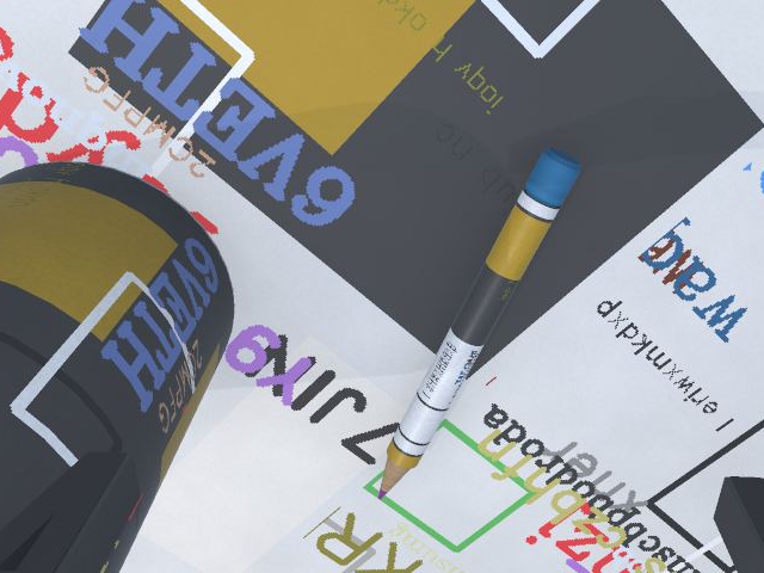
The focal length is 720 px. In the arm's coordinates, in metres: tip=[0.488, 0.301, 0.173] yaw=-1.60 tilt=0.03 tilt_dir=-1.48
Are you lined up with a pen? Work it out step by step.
Pen: pixel (481, 310)
Where the gripper would land: (427, 200)
Gap right in the picture ≈ 0.014 m
Gap up in the picture ≈ -0.024 m
Picture right, in the arm's axes = (cos(yaw), sin(yaw)) = (cos(-1.60), sin(-1.60)) = (-0.029, -1.000)
Picture up, in the arm's axes = (-sin(yaw), cos(yaw)) = (1.000, -0.029)
Move = gap right × picture right + gap up × picture up = 0.014 × (-0.029, -1.000) + (-0.024) × (1.000, -0.029) = (-0.024, -0.013) m
New position = tip + move = (0.488, 0.301) + (-0.024, -0.013) = (0.464, 0.288) m
Distance to move = √((-0.024)² + (-0.013)²) = 0.027 m
Lined up (within 0.02 m)? 0.027 ≥ 0.02, so no
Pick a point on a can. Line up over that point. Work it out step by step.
Can: pixel (61, 343)
Where the gripper would land: (427, 200)
Gap right in the picture ≈ -0.056 m
Gap up in the picture ≈ -0.002 m
Picture right, in the arm's axes = (cos(yaw), sin(yaw)) = (cos(-1.60), sin(-1.60)) = (-0.029, -1.000)
Picture up, in the arm's axes = (-sin(yaw), cos(yaw)) = (1.000, -0.029)
Move = gap right × picture right + gap up × picture up = -0.056 × (-0.029, -1.000) + (-0.002) × (1.000, -0.029) = (0.000, 0.056) m
New position = tip + move = (0.488, 0.301) + (0.000, 0.056) = (0.488, 0.357) m
Distance to move = √(0.000² + 0.056²) = 0.056 m
Lined up before moving (within 0.02 m)? 0.056 ≥ 0.02, so no
